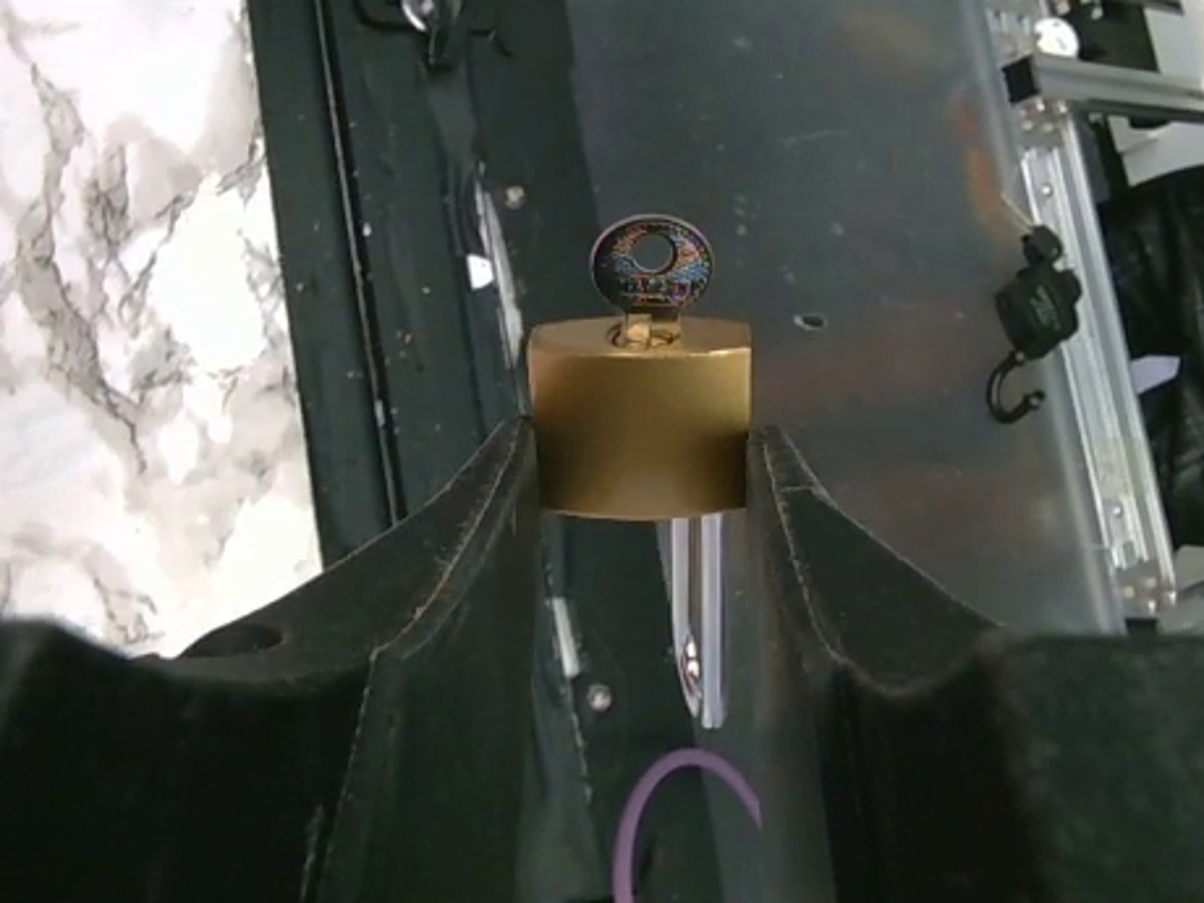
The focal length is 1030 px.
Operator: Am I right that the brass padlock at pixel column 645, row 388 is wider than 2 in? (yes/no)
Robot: No.
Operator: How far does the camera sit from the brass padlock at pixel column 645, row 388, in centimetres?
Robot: 13.5 cm.
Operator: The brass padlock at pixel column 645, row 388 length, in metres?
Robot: 0.042 m.
